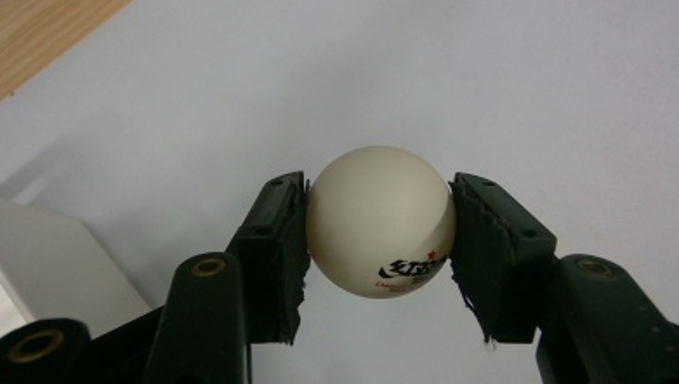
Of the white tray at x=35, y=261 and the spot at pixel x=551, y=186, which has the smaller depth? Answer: the white tray at x=35, y=261
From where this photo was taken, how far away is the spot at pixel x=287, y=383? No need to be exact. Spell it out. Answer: twenty-two centimetres
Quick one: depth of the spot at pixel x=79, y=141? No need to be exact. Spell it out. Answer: twenty-five centimetres
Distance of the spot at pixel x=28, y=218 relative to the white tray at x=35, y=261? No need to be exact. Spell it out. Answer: four centimetres
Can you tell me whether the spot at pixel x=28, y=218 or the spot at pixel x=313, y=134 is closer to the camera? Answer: the spot at pixel x=28, y=218
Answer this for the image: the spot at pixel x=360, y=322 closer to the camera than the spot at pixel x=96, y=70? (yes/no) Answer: yes
